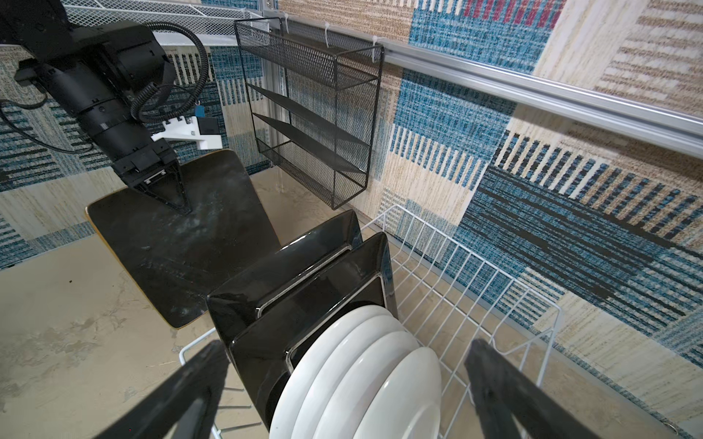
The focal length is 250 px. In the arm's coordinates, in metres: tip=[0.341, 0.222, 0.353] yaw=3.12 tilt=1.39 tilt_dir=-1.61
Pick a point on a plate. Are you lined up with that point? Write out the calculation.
Plate: at (369, 371)
Spot straight below the gripper: below the image
Gap right in the image ~ 0.043 m
Gap up in the image ~ 0.061 m
Image right, in the arm's axes = (cos(yaw), sin(yaw)) = (cos(3.12), sin(3.12)) = (-1.000, 0.022)
Image up, in the arm's axes = (-sin(yaw), cos(yaw)) = (-0.022, -1.000)
Move = gap right * image right + gap up * image up = 0.043 * (-1.000, 0.022) + 0.061 * (-0.022, -1.000) = (-0.044, -0.060) m
Goal = tip + move = (0.341, 0.222) + (-0.044, -0.060) = (0.297, 0.162) m
Distance to move = sqrt((-0.044)**2 + (-0.060)**2) = 0.074 m
Lined up (within 0.02 m)? 0.074 >= 0.02, so no
